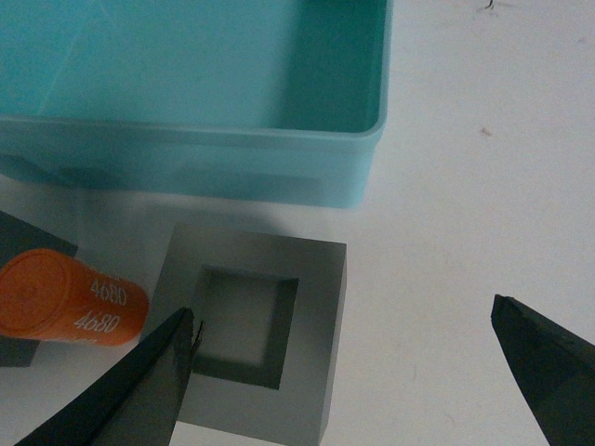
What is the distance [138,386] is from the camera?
0.236ft

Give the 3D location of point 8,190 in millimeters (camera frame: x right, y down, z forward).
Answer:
(-255, -32, 323)

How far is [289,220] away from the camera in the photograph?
0.927 feet

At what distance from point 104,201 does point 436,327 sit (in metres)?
0.275

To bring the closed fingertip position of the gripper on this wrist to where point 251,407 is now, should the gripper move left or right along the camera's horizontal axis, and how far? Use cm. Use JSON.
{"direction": "left", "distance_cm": 2.8}

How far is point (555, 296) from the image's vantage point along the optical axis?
0.242 m

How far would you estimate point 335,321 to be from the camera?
166 millimetres

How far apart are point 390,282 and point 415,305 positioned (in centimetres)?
2.3

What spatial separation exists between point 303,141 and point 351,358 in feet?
0.473

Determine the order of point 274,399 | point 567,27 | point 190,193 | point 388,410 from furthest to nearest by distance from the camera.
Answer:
point 567,27 > point 190,193 > point 388,410 > point 274,399

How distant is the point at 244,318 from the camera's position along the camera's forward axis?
0.184m

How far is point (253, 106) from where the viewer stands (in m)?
0.323

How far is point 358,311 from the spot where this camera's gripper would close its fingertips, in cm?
16.0

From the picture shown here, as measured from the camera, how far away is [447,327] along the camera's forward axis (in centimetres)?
24.2

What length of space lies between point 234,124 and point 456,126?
0.184 metres

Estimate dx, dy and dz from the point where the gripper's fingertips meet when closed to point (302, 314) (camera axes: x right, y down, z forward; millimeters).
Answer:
(-6, 17, 69)

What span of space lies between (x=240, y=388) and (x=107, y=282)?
115mm

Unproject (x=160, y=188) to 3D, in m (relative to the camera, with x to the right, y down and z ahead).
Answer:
(-0.107, -0.031, 0.288)

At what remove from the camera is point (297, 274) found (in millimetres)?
178

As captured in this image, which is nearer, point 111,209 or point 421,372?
point 421,372

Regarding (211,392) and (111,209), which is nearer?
(211,392)

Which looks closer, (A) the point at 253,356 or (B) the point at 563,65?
(A) the point at 253,356

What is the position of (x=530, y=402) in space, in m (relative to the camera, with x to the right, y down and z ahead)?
(0.056, 0.042, 0.088)

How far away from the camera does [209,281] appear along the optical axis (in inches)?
7.65

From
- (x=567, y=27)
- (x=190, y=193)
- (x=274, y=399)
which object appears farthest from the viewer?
(x=567, y=27)

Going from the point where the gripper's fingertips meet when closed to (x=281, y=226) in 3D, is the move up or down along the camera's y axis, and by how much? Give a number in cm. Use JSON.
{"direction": "up", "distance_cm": 2.3}

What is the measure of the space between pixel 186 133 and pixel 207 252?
6.5 cm
